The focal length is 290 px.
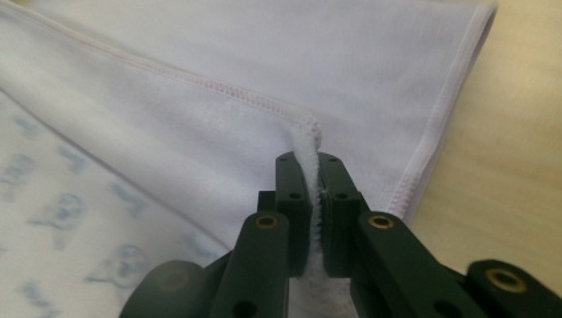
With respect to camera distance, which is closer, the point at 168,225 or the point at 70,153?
the point at 168,225

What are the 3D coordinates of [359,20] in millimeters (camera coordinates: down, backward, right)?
(-84, -175, 48)

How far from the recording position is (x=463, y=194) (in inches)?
5.15

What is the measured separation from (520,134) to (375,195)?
91mm

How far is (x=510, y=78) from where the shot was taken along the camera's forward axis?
0.520 feet

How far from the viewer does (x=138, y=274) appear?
4.44 inches

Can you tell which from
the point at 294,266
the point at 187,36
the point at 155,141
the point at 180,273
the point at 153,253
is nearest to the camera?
the point at 180,273

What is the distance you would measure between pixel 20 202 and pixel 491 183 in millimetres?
245

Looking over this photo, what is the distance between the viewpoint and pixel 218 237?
4.65 inches

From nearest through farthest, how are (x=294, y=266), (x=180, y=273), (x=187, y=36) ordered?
(x=180, y=273) → (x=294, y=266) → (x=187, y=36)

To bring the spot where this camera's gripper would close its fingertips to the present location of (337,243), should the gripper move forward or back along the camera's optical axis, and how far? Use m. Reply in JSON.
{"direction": "back", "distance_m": 0.036}

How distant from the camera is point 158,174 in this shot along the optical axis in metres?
0.142

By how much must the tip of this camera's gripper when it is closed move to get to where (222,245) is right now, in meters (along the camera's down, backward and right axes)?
(0.029, -0.004, -0.032)

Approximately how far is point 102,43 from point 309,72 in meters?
0.161

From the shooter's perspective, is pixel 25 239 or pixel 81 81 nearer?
pixel 25 239

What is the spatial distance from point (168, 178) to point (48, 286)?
0.065 metres

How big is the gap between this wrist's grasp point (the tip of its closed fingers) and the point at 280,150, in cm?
2.3

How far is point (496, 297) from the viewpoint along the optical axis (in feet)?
0.168

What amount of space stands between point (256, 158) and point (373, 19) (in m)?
0.114

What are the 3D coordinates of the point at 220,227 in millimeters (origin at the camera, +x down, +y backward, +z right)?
(28, -119, -25)

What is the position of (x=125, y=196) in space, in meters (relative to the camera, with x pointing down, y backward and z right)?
(0.019, -0.142, -0.077)

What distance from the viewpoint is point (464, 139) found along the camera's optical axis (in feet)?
0.473

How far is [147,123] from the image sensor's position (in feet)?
0.543

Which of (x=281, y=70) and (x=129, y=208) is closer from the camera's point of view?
(x=129, y=208)

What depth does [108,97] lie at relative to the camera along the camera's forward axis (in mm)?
181

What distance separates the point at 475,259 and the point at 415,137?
5.5 cm

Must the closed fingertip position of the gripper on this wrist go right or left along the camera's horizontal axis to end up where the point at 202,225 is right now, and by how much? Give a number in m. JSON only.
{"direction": "left", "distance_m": 0.042}
